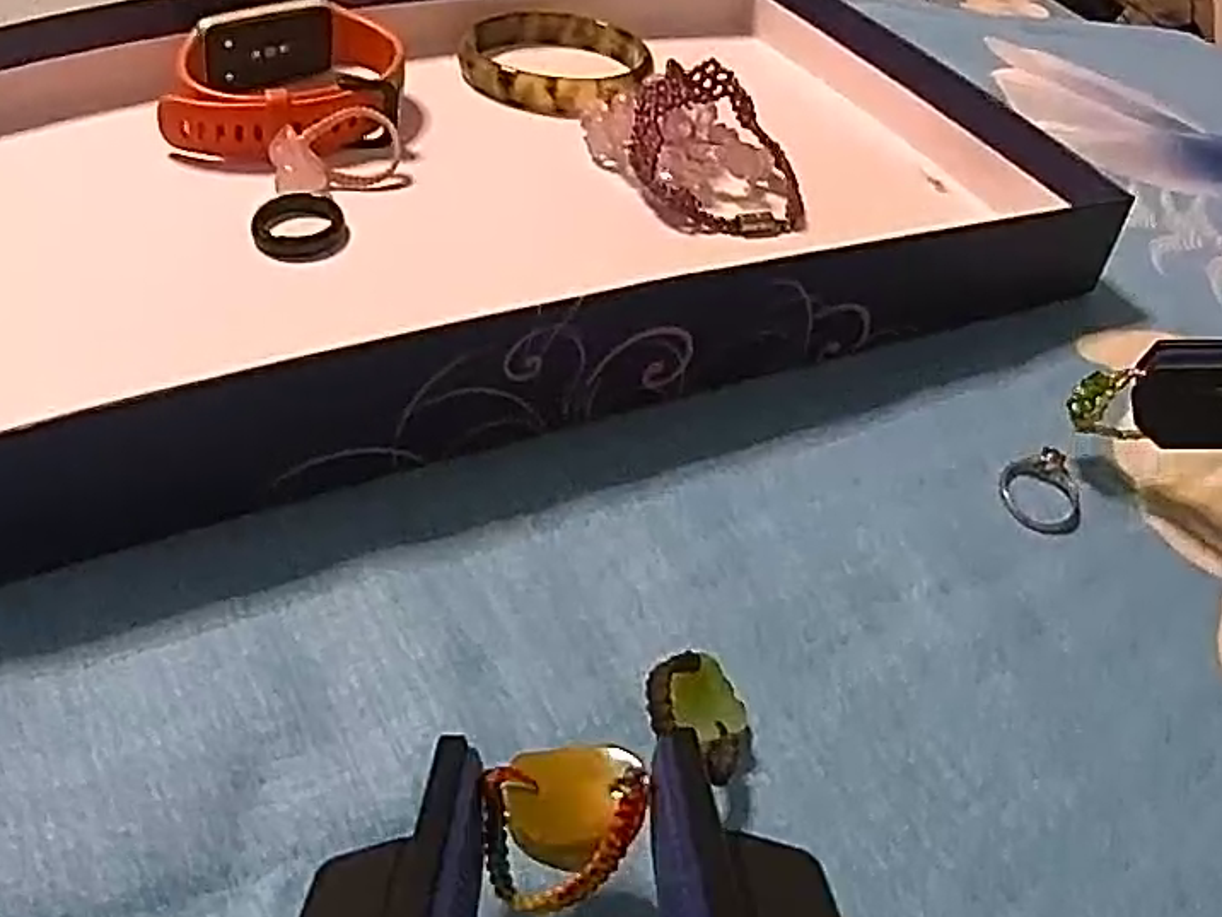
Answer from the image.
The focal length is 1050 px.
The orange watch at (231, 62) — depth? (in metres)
~0.280 m
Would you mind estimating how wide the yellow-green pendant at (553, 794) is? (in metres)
~0.015 m
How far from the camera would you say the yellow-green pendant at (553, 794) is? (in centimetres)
~12.1 cm
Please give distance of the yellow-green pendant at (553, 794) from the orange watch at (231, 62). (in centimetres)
~24.7 cm
